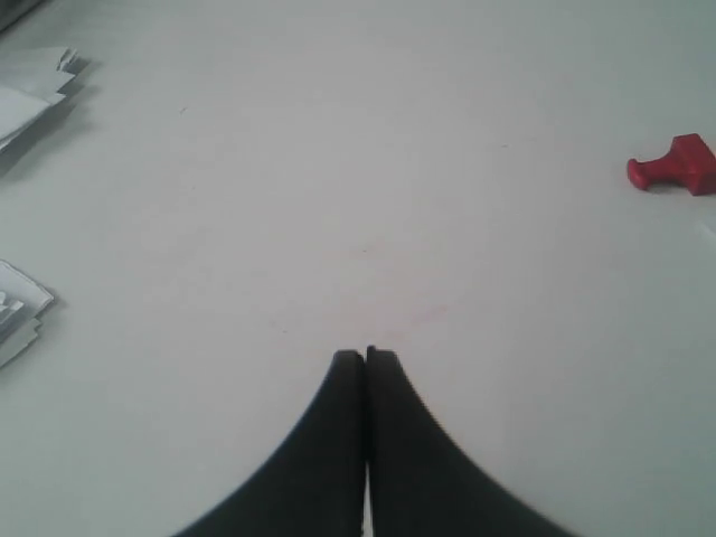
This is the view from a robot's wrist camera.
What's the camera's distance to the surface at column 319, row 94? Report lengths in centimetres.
49.8 centimetres
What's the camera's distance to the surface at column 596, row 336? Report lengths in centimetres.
30.8 centimetres
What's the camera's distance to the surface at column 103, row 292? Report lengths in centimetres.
34.4 centimetres
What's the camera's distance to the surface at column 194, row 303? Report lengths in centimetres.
33.5 centimetres
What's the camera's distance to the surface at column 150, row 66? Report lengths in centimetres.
54.3 centimetres
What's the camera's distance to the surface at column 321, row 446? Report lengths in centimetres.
7.9 centimetres
